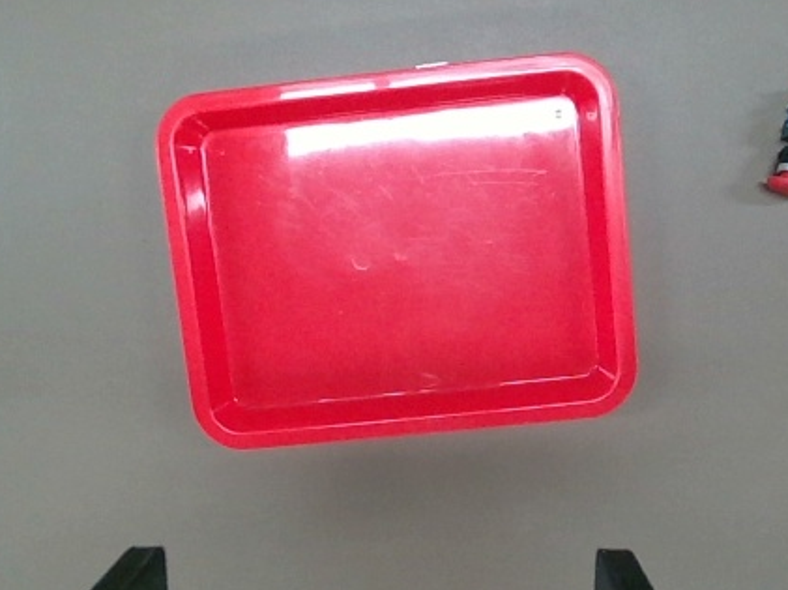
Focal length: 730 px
Are you pointing at the red tray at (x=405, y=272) closely enough that the miss is under 1in? Return a boolean. Answer: False
How far ahead of your fingertips is the red tray, counting only the way the gripper faces? A rough figure will do. Answer: 16in.
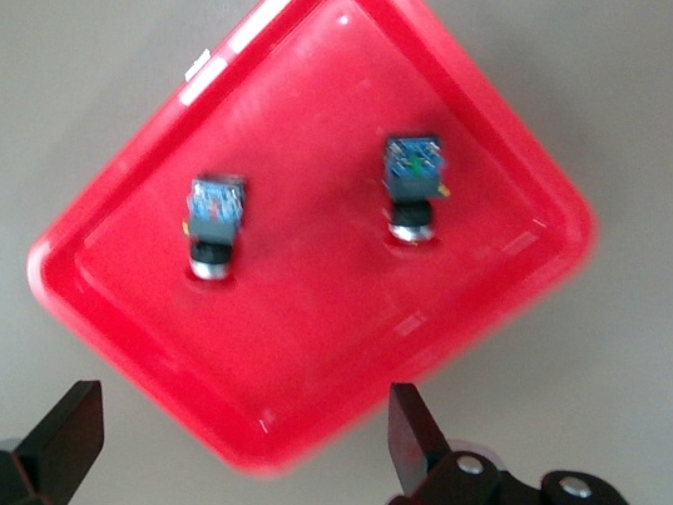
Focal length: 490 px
Are you pointing at the tray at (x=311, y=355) closely enough that the miss is under 2in? Return a boolean. Answer: False
How far ahead of your fingertips is the tray, counting only the way the gripper faces? A rough figure will do. Answer: 9in.
